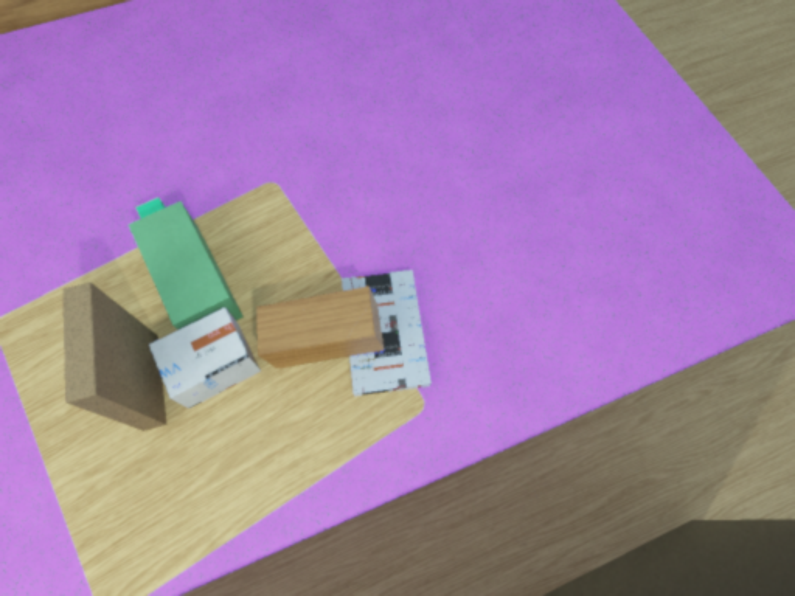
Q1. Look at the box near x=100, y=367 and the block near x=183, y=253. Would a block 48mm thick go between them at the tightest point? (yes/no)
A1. no

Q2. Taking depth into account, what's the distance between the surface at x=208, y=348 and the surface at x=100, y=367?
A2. around 94mm

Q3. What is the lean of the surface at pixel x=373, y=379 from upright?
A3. around 90°

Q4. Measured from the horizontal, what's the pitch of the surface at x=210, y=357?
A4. around 0°

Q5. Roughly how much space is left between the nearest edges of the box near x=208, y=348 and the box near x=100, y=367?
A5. around 8mm

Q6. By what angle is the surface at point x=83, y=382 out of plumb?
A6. around 90°

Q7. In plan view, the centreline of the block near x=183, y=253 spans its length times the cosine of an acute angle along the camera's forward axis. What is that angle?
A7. around 31°

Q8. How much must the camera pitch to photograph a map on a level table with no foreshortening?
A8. around 24°

